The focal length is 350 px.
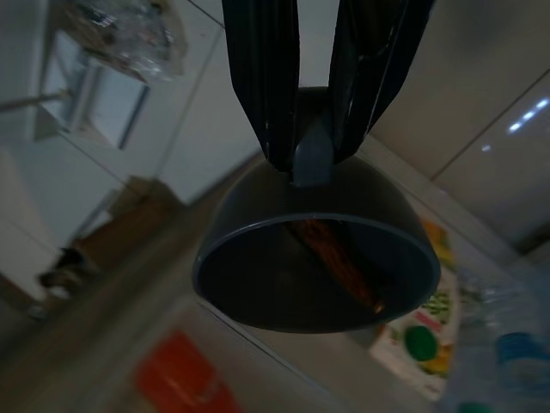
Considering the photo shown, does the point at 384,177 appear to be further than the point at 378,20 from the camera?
Yes

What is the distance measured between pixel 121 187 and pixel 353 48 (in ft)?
3.086

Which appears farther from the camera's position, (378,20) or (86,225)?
(86,225)

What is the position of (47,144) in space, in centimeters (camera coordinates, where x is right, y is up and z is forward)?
(-57.4, 14.5, 87.5)

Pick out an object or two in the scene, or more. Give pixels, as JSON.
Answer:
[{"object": "dark grey bowl", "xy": [318, 259]}]

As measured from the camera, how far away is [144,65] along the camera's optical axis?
74.3cm

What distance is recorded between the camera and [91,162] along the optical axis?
2.892ft

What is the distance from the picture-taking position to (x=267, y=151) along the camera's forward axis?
81 mm

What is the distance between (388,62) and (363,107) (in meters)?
0.010

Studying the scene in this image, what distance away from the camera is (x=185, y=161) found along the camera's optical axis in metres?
0.844

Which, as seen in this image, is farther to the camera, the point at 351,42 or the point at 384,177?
the point at 384,177

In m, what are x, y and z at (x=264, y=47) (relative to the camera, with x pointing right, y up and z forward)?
(-0.002, 0.027, 0.061)

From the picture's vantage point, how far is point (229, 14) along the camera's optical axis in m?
0.061

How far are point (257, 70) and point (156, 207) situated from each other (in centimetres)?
87.9

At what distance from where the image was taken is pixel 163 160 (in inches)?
33.69

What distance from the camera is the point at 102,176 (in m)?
0.897

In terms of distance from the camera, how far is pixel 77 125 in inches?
32.21

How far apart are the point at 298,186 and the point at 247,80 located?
0.113ft
